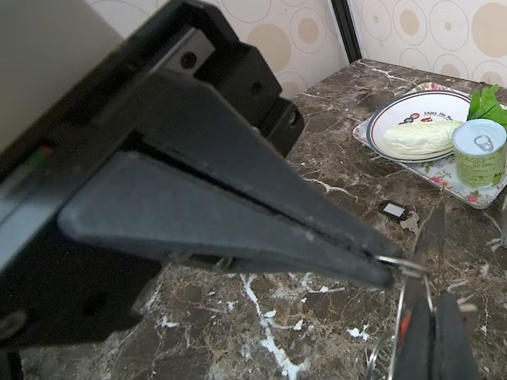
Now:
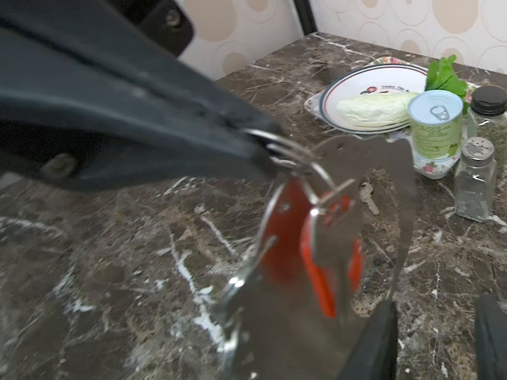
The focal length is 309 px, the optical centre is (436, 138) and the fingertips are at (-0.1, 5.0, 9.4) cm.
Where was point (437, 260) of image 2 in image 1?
[485, 295]
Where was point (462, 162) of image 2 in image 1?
out of view
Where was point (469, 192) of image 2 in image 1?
out of view
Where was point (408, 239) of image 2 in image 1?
[455, 272]
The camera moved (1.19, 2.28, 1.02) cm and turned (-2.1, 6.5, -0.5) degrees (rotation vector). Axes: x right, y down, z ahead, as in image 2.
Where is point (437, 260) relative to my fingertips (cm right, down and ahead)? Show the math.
Same point in image 1: (485, 295)
Lens distortion: small, but non-square pixels can throw off triangulation
Depth by eye ≈ 32.2 cm
Right of the camera ≈ 0.2 cm
Down from the camera ≈ 11.9 cm
Offset = (right, down, depth) − fingertips = (0.2, 11.9, 32.2) − (-0.1, 5.0, 9.4) = (0.3, 6.9, 22.8) cm
Is that point where the fingertips would close? no
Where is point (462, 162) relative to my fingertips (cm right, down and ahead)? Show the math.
Same point in image 1: out of view, so can't triangulate
Depth by eye ≈ 32.0 cm
Right of the camera ≈ 2.7 cm
Down from the camera ≈ 2.3 cm
Offset = (right, down, depth) − fingertips = (2.7, 2.3, 32.0) − (-0.1, 5.0, 9.4) = (2.8, -2.7, 22.6) cm
Is that point where the fingertips would close? no
